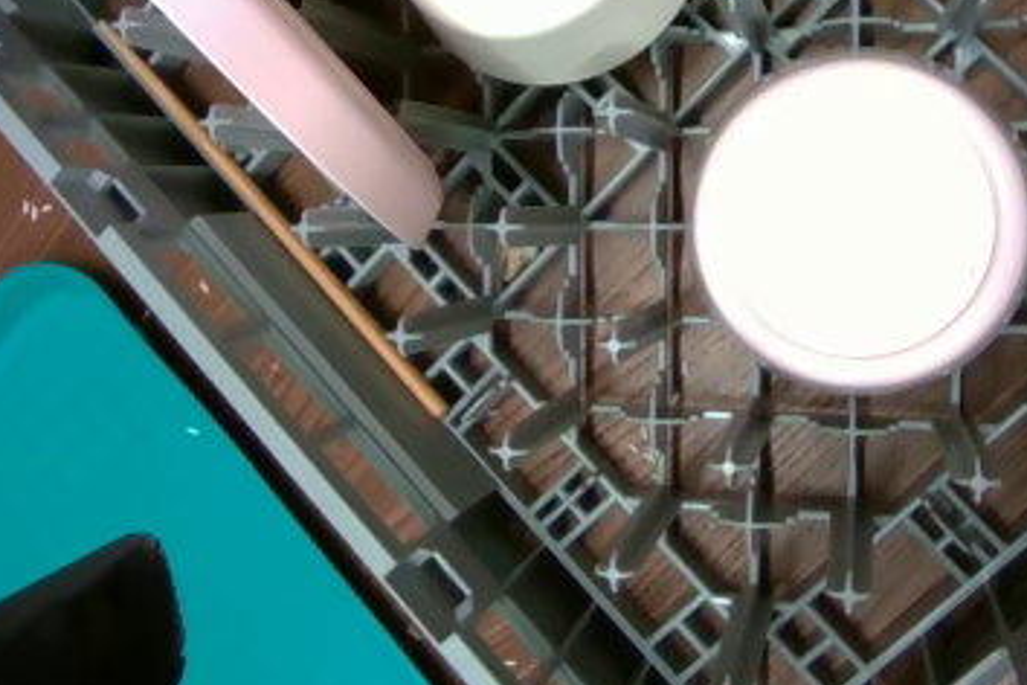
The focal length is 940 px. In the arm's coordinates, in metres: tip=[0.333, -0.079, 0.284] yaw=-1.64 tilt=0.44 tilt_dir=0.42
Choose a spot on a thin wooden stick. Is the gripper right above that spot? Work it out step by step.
Thin wooden stick: at (137, 65)
Where the gripper would land: (765, 332)
Offset right in the picture ≈ -0.290 m
Offset up in the picture ≈ 0.101 m
Picture right, in the arm's axes = (cos(yaw), sin(yaw)) = (cos(-1.64), sin(-1.64)) = (-0.069, -0.998)
Picture up, in the arm's axes = (-sin(yaw), cos(yaw)) = (0.998, -0.069)
Move = offset right × picture right + offset up × picture up = -0.290 × (-0.069, -0.998) + 0.101 × (0.998, -0.069) = (0.121, 0.282) m
Goal = tip + move = (0.333, -0.079) + (0.121, 0.282) = (0.454, 0.203) m
Length of the move = √(0.121² + 0.282²) = 0.307 m
Lined up (within 0.02 m)? 0.307 ≥ 0.02, so no
